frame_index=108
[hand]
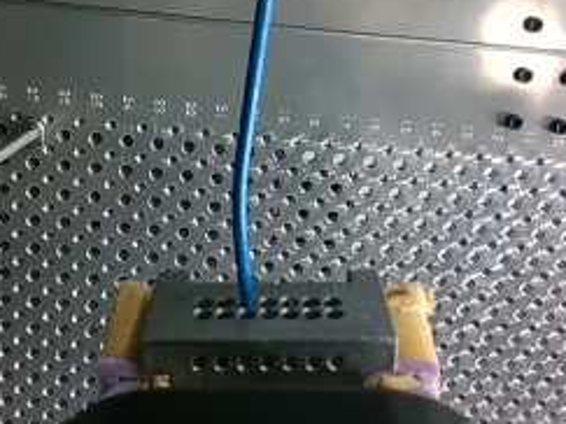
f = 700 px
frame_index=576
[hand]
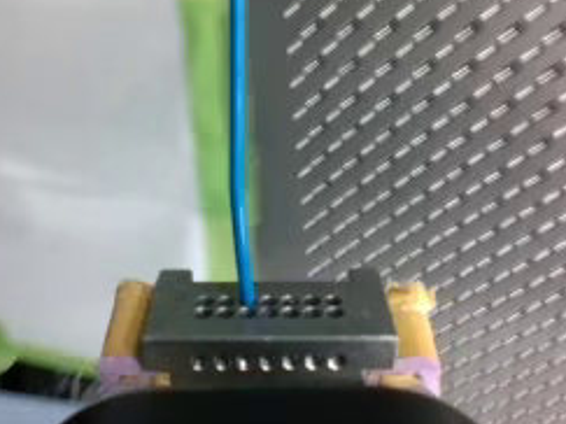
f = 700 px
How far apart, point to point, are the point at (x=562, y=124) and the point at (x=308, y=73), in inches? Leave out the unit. 5.3
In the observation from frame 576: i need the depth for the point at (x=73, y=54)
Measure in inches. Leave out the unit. 17.6
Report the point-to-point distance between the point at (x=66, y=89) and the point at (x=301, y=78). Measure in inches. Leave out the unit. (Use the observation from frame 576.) 6.8
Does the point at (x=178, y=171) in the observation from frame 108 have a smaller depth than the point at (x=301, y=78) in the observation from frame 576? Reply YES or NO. NO
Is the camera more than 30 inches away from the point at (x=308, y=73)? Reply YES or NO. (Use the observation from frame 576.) NO
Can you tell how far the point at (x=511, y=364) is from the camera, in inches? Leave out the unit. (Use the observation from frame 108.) 20.3
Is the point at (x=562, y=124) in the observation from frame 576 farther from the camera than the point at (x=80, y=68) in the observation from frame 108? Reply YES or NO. NO
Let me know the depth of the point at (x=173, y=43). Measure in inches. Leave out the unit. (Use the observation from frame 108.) 17.0
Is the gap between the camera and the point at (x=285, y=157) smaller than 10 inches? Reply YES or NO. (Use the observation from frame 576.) NO
